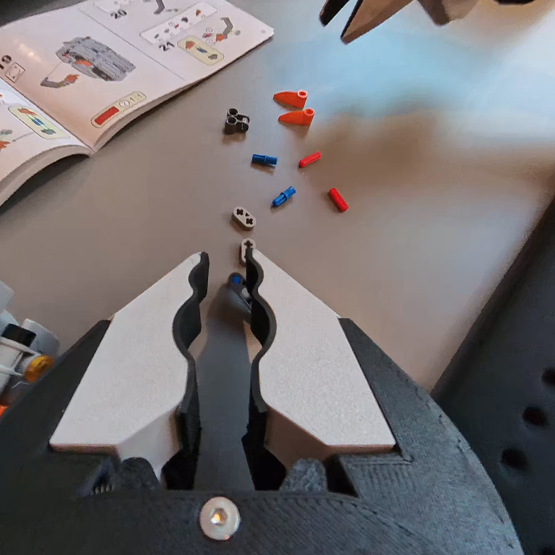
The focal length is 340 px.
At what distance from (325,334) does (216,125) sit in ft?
0.599

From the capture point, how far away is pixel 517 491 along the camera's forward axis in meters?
0.141

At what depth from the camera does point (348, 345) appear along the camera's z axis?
0.293 ft

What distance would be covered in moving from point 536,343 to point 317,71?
22.6 cm

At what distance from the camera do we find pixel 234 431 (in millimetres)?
145

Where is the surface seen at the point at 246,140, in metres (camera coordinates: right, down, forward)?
(-0.023, -0.089, 0.222)

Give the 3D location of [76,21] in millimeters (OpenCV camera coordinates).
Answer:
(-150, -189, 234)

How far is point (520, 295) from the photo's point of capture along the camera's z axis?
0.622ft

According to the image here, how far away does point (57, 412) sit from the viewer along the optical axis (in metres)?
0.063

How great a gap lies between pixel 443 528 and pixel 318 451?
21 mm

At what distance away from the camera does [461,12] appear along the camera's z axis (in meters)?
0.225

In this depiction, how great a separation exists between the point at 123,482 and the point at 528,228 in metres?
0.262

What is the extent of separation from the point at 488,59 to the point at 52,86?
338 millimetres

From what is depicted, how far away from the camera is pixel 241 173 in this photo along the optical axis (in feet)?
0.685

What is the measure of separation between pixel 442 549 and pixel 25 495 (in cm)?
6.7

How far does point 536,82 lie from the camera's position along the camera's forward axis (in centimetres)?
30.8

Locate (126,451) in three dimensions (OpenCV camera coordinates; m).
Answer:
(-0.029, 0.033, 0.059)

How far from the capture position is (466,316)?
198 mm
